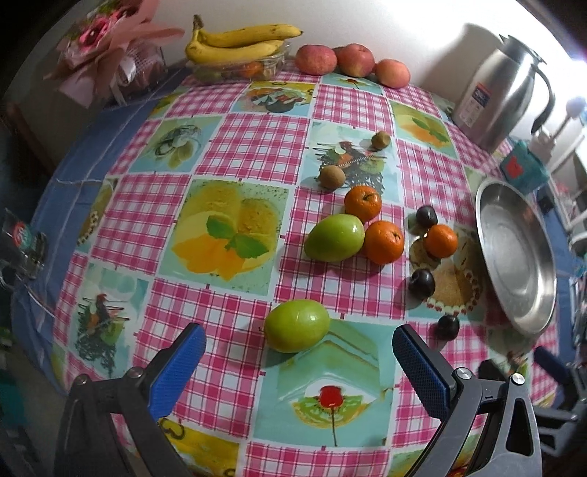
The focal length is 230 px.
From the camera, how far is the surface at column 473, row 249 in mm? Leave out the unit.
218
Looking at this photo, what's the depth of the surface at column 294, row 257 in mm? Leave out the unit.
206
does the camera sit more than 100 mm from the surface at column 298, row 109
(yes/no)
yes
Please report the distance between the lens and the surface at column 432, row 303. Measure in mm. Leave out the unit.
195
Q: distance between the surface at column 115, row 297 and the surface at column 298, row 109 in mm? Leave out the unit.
340
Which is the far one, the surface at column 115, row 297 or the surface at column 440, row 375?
surface at column 115, row 297
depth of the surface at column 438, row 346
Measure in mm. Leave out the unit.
179
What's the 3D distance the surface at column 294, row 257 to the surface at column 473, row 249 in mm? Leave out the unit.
221
